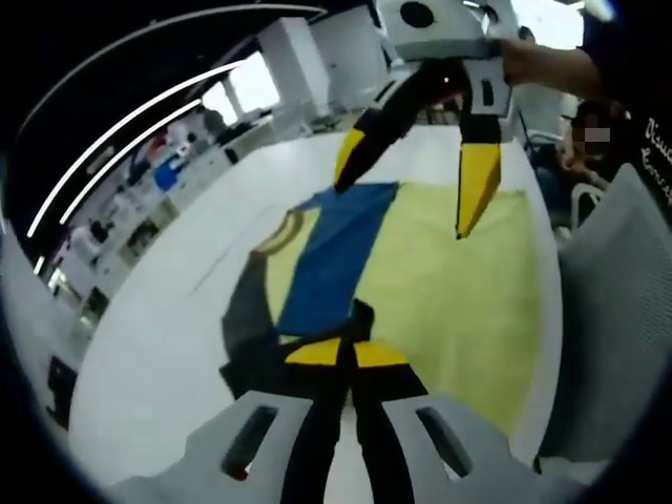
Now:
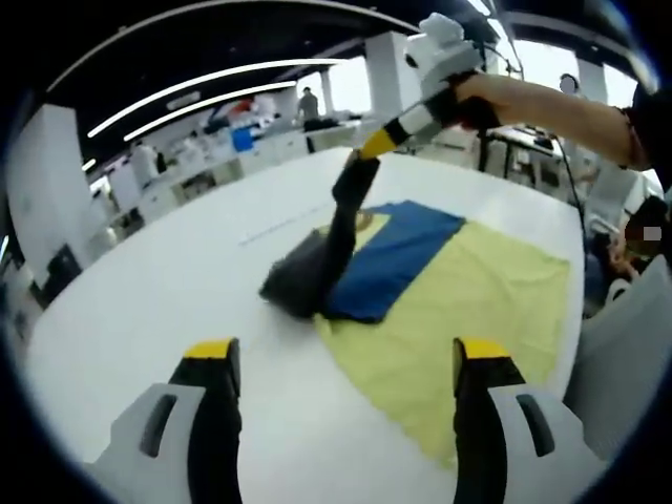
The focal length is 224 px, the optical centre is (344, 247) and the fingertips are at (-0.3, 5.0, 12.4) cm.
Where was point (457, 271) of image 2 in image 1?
[406, 242]
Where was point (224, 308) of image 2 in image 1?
[199, 363]
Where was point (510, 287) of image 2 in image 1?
[468, 239]
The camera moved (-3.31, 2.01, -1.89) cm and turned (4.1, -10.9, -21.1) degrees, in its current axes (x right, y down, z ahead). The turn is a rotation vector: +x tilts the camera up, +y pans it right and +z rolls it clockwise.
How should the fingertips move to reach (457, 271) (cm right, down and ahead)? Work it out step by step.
Same point in image 1: (406, 242)
Lens distortion: too large to triangulate
Depth ≈ 29.3 cm
Right of the camera ≈ 16.4 cm
Down from the camera ≈ 3.5 cm
Offset = (right, down, depth) − fingertips = (16.4, 3.5, 29.3) − (-0.3, 5.0, 12.4) = (16.7, -1.5, 16.9) cm
Between the fingers? no
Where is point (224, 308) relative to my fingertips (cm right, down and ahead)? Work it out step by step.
Same point in image 1: (199, 363)
Lens distortion: too large to triangulate
Depth ≈ 29.1 cm
Right of the camera ≈ -18.0 cm
Down from the camera ≈ 9.2 cm
Offset = (right, down, depth) − fingertips = (-18.0, 9.2, 29.1) − (-0.3, 5.0, 12.4) = (-17.7, 4.2, 16.7) cm
Between the fingers? no
